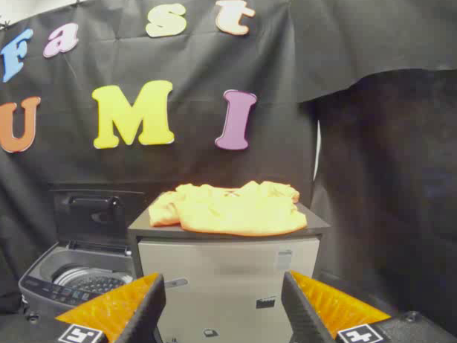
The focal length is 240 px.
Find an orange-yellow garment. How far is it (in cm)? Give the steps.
Pixel: (231, 207)
Endpoints: (146, 209), (299, 209)
Size in the image = 299 − 146 = 153 px
Actual size ≈ 30.5 cm
Distance = focal length × actual size / size in the image = 240 × 30.5 / 153 = 47.8 cm
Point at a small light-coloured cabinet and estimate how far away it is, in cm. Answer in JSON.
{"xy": [228, 314], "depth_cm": 40.8}
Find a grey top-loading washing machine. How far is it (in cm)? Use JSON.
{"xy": [71, 280], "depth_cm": 57.9}
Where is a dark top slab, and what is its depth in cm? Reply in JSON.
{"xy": [310, 228], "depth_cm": 40.7}
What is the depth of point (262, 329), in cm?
42.8
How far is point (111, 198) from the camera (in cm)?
67.4
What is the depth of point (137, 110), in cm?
92.5
